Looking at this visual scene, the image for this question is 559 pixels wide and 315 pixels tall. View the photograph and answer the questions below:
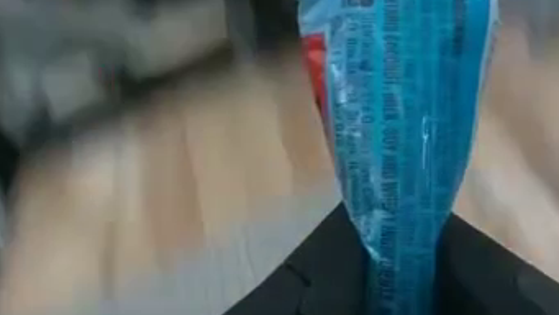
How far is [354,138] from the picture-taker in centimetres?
7.9

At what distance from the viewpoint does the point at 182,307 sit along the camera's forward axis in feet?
1.397

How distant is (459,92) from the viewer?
76 mm

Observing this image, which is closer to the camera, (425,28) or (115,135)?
(425,28)

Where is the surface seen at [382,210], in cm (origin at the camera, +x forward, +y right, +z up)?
(7.9, 1.6, -0.8)

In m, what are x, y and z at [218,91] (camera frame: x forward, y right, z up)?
(0.614, -0.067, 0.076)

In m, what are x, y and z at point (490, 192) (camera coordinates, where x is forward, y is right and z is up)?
(0.374, 0.154, -0.026)

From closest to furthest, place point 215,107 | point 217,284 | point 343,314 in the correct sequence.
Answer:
point 343,314, point 217,284, point 215,107

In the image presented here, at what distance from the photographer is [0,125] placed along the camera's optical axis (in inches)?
25.72

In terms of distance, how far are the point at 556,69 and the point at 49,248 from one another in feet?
1.627

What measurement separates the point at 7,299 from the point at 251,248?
0.246 metres

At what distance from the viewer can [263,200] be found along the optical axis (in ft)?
1.537

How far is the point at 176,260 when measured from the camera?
0.464 meters

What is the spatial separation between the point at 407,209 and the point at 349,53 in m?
0.025

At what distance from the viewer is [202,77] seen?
25.53 inches

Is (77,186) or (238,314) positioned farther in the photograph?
(77,186)

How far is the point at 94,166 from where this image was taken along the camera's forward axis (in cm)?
61.2

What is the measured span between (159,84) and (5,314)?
11.33 inches

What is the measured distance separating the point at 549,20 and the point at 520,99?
9.3cm

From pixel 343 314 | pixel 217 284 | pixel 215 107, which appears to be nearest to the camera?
pixel 343 314

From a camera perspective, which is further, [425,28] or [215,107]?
[215,107]

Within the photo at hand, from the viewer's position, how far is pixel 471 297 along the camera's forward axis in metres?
0.068

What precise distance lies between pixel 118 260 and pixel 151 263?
0.122 feet
